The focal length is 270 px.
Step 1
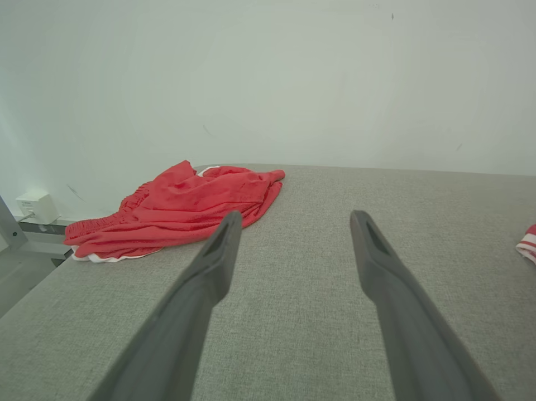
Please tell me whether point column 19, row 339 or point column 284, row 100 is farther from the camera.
Point column 284, row 100, by depth.

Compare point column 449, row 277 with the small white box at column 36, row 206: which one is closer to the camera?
Point column 449, row 277 is closest.

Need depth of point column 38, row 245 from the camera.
78.7cm.

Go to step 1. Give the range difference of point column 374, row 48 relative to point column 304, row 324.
Point column 374, row 48 is 30.7cm farther back.

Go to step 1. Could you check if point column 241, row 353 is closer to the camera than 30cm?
yes

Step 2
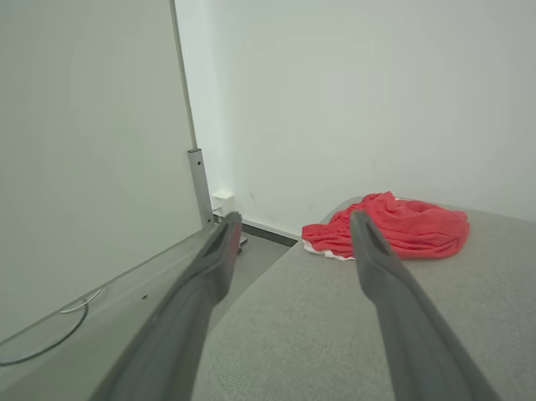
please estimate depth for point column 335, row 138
Close to 77.0cm.

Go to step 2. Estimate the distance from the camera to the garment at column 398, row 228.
About 36.3cm from the camera.

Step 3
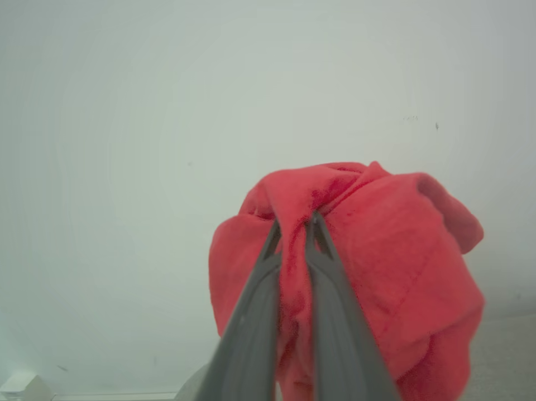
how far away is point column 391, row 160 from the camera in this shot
37.4cm, roughly.

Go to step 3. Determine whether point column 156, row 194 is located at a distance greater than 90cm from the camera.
no

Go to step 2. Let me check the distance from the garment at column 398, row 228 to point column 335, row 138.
46.2cm

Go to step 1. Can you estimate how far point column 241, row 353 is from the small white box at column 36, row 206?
Roughly 94.4cm.

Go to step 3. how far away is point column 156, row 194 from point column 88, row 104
My estimate is 16.6cm.

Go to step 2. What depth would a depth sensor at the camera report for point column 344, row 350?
I'd estimate 25.2cm.

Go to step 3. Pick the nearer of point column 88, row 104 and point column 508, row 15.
Point column 508, row 15 is closest.

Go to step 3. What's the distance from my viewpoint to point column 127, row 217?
The camera is 48.6cm from point column 127, row 217.

